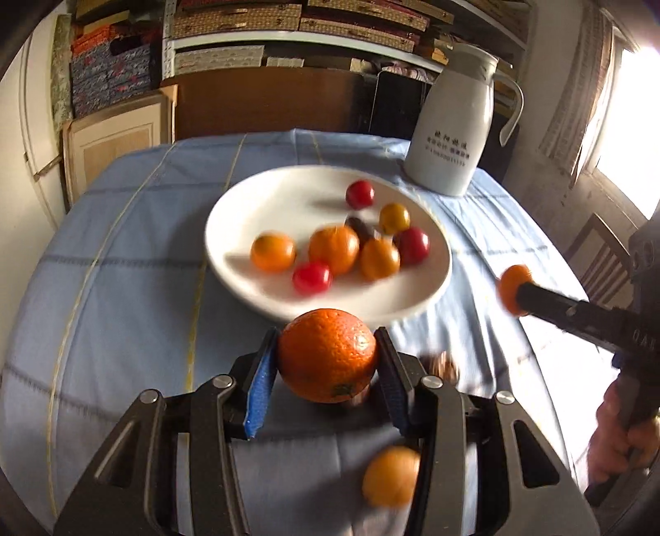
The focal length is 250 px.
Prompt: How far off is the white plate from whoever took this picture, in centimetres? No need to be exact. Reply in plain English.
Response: About 32 centimeters.

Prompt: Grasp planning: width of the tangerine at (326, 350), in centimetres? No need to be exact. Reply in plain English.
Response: I'd estimate 4 centimeters.

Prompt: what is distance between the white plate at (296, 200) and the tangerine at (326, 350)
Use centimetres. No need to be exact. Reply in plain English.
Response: Roughly 26 centimeters.

